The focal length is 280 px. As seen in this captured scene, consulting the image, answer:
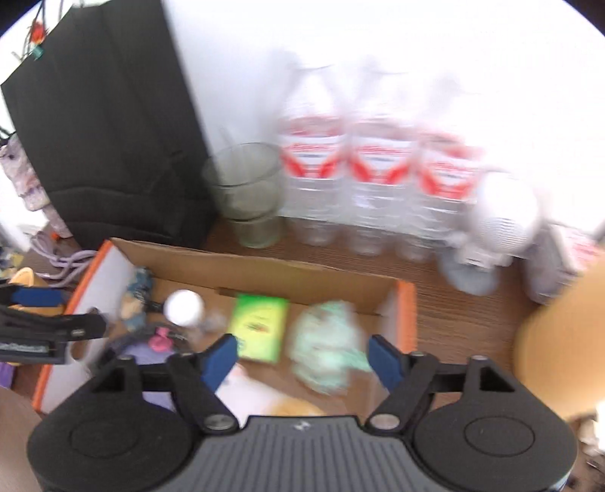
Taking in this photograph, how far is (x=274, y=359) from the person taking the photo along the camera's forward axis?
249 mm

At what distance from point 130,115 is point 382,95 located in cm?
21.2

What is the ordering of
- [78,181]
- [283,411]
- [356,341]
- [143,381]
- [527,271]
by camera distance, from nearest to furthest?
1. [143,381]
2. [283,411]
3. [356,341]
4. [78,181]
5. [527,271]

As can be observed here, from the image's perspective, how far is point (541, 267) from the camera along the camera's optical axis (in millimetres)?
266

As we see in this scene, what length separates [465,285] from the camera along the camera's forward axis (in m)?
0.296

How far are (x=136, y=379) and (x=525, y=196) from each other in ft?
1.044

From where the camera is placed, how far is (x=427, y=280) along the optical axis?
30.9 cm

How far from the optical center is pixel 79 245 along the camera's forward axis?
1.205 ft

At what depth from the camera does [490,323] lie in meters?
0.270

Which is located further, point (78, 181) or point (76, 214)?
point (76, 214)

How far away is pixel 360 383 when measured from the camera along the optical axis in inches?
9.62

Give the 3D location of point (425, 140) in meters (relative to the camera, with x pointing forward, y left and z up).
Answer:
(0.205, -0.104, 0.113)

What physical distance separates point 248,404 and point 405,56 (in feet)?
0.969

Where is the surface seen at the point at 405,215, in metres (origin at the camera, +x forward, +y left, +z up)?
(0.271, -0.104, 0.058)

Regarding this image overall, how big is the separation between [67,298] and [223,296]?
27.6 cm

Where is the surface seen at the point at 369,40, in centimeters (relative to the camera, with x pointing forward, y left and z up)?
(17.4, -5.7, 19.7)

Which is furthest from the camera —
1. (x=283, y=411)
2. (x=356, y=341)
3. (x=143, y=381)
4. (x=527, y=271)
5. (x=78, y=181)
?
(x=527, y=271)

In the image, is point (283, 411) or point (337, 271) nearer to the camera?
point (283, 411)

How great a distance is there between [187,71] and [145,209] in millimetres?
158

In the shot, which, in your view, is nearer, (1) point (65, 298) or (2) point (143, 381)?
(2) point (143, 381)

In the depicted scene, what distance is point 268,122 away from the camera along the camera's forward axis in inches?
10.72

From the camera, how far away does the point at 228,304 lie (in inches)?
11.84

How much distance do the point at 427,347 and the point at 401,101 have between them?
23.4cm
